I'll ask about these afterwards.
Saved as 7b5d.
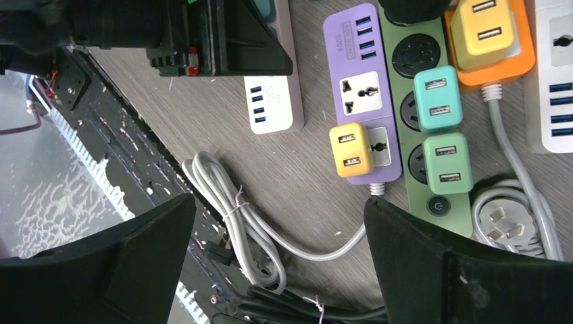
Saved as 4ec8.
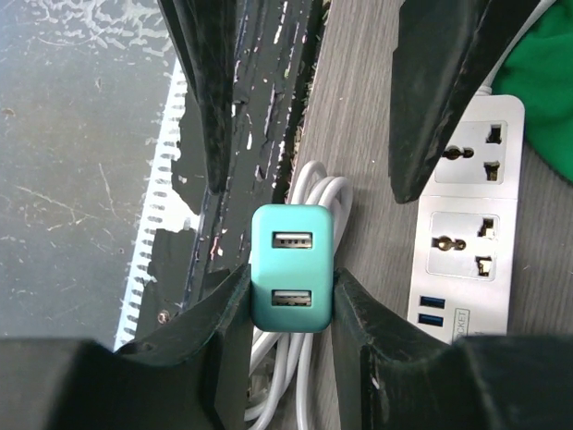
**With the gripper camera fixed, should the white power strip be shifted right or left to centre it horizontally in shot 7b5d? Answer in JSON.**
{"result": "left"}

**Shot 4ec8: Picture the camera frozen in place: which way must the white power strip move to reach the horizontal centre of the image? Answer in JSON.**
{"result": "left"}

